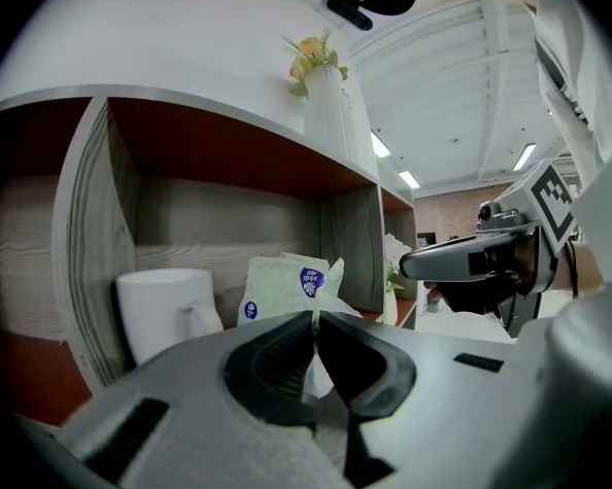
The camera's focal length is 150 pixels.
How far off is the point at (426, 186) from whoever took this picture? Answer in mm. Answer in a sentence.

The point at (426, 186) sits 3847 millimeters from the camera.

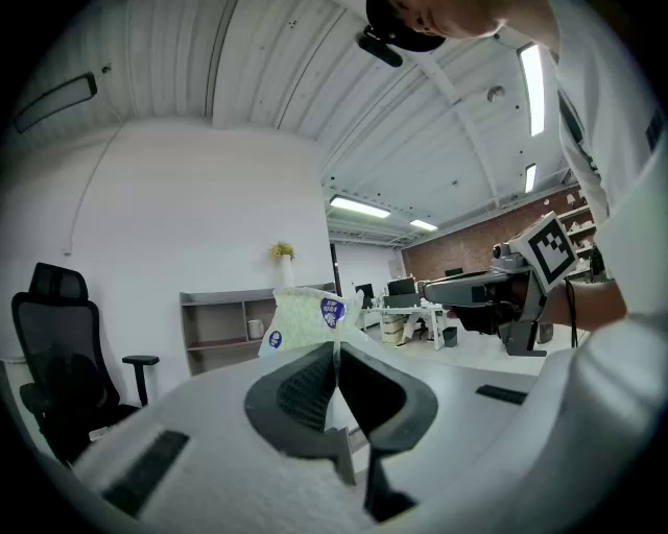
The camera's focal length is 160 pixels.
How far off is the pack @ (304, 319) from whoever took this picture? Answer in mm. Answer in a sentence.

The pack @ (304, 319) sits 120 millimeters from the camera.

